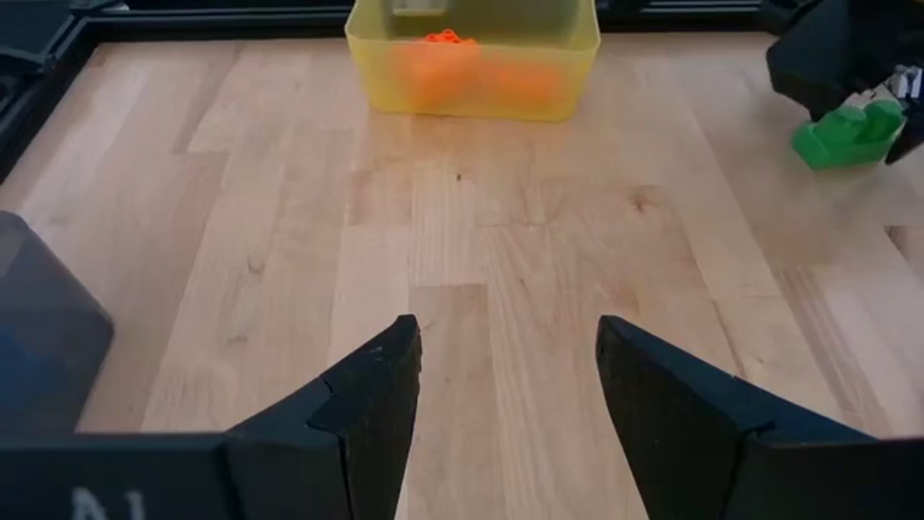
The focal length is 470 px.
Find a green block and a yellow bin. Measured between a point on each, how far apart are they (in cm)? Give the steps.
Green block: pixel (848, 139), depth ≈ 33.4 cm
Yellow bin: pixel (480, 58), depth ≈ 33.0 cm
Difference in the image plane ≈ 27.2 cm
Depth difference = 33.4 − 33.0 = 0.4 cm
Total distance = √(difference in the image plane² + depth difference²) = √(27.2² + 0.4²) = 27.2 cm
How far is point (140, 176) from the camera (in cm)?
34.0
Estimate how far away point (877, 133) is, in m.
0.33
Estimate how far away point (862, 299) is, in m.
0.29
